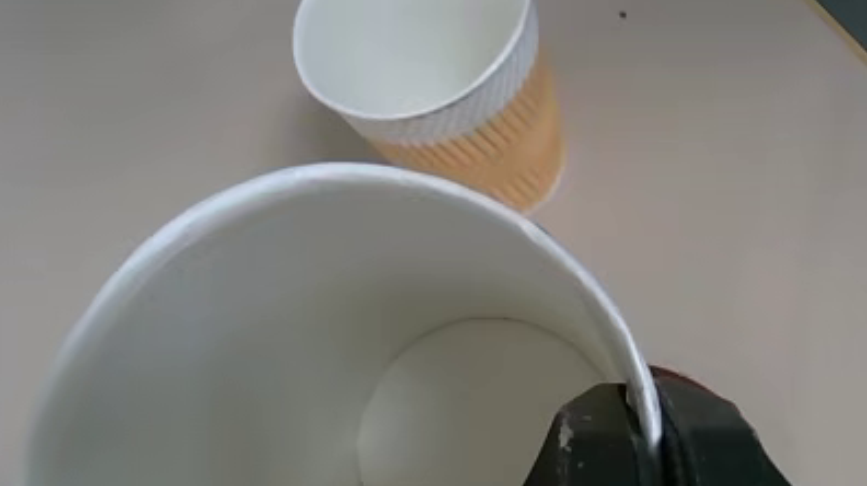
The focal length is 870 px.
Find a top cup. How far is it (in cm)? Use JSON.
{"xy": [414, 22], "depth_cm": 25.8}
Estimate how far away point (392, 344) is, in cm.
15.5
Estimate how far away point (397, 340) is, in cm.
15.4
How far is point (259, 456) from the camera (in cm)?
13.6
